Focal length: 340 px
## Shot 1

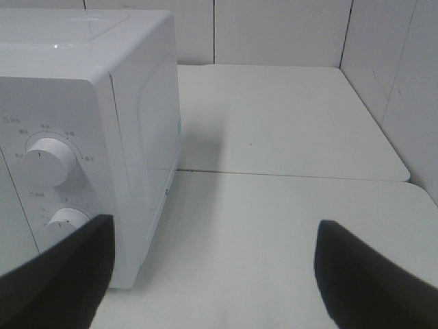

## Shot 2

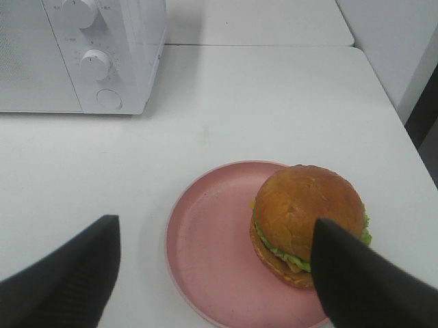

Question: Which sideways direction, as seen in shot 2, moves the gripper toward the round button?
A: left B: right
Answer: A

